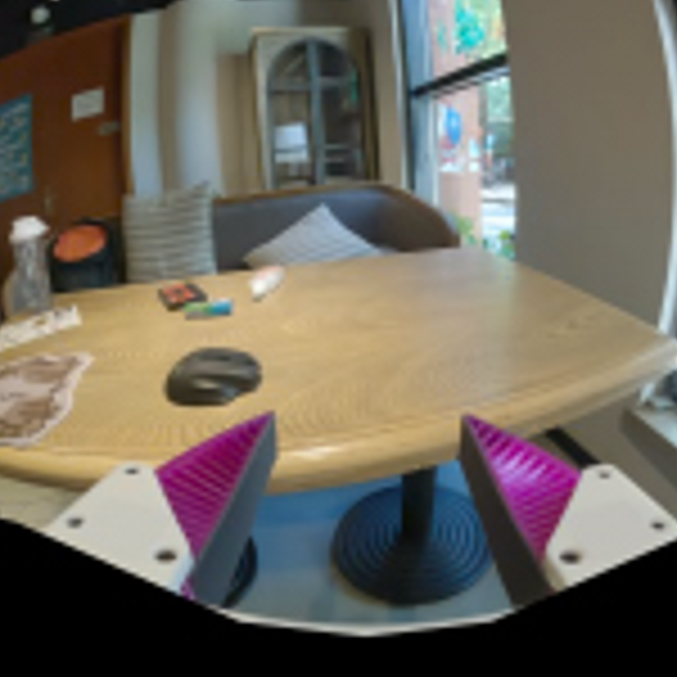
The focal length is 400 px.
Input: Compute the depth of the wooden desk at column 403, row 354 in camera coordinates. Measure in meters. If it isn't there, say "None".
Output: Approx. 0.5 m
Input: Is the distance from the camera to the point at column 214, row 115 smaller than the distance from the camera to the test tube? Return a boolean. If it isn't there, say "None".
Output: None
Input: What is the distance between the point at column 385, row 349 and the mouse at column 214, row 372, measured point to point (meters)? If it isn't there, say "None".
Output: Approx. 0.2 m
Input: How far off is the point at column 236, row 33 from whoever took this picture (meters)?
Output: Approx. 2.3 m
